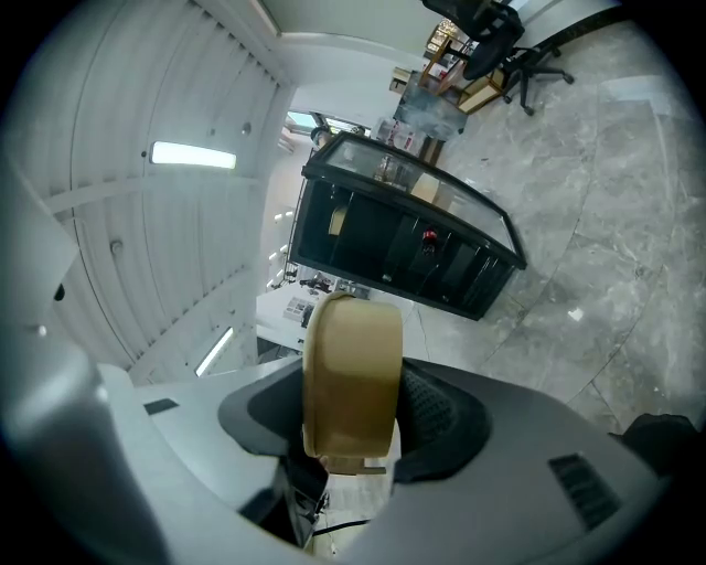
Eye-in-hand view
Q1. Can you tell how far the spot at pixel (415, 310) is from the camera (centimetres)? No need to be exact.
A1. About 148 cm

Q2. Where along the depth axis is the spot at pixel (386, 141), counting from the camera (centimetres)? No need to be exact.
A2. About 215 cm

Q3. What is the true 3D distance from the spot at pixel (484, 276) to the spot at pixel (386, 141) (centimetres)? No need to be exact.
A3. About 260 cm

